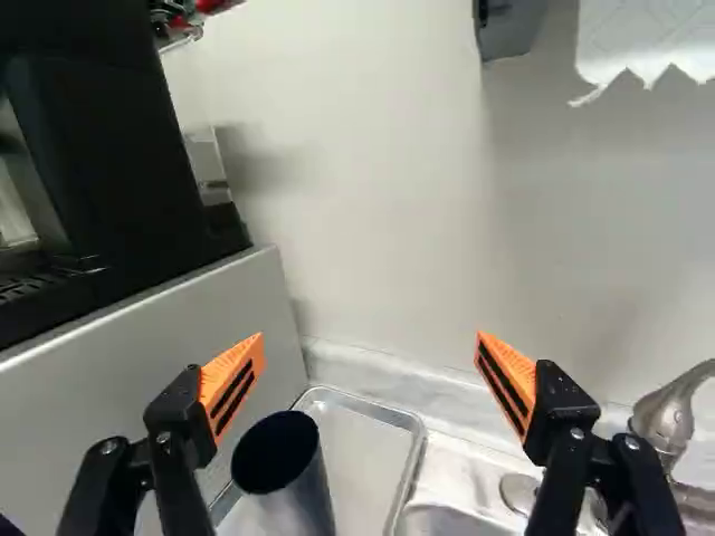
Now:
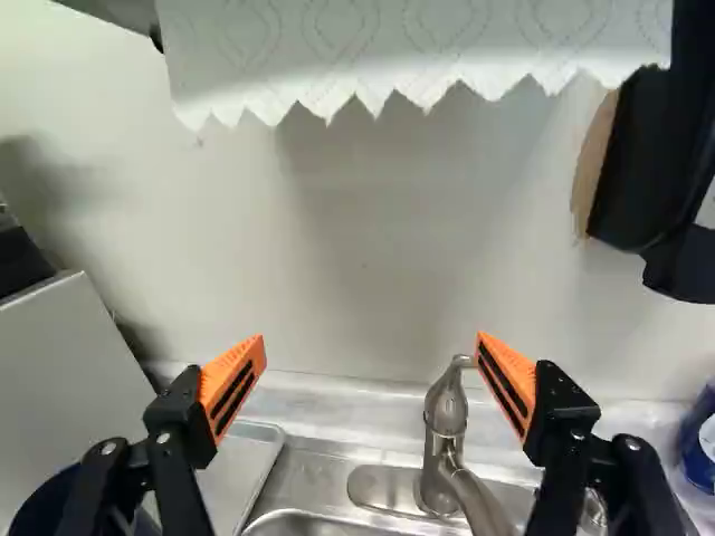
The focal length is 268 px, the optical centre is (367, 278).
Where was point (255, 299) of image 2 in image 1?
[413, 286]
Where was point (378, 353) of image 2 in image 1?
[540, 356]
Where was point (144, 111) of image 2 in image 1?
[353, 103]
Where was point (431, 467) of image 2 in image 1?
hidden
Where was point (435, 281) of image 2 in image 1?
[639, 282]
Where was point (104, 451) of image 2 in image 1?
on the gripper
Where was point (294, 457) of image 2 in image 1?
[434, 450]
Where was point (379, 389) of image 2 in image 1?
hidden
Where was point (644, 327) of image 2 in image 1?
out of view
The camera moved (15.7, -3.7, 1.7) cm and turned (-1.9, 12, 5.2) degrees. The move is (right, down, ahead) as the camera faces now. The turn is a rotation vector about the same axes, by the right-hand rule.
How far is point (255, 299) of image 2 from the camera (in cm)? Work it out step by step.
In image 1: (413, 286)
Lens distortion: small
Corrected for the turn = (413, 286) rotated by (1.9, -12, -5.2) degrees = (357, 275)
Disparity in x = 357 - 255 = 102 px
Pixels from centre = 357 - 367 = -10 px
Depth = (focal length * move right - pixels from centre * move ahead) / disparity = (268 * 15.7 - (-10) * 1.7) / 102 = (4207.6 - (-17)) / 102 = 4224.6 / 102 = 41.4 cm
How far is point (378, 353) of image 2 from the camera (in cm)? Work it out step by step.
In image 1: (540, 356)
Lens distortion: small
Corrected for the turn = (540, 356) rotated by (1.9, -12, -5.2) degrees = (473, 327)
Disparity in x = 473 - 378 = 95 px
Pixels from centre = 473 - 367 = 106 px
Depth = (focal length * move right - pixels from centre * move ahead) / disparity = (268 * 15.7 - 106 * 1.7) / 95 = (4207.6 - 180.2) / 95 = 4027.4 / 95 = 42.4 cm
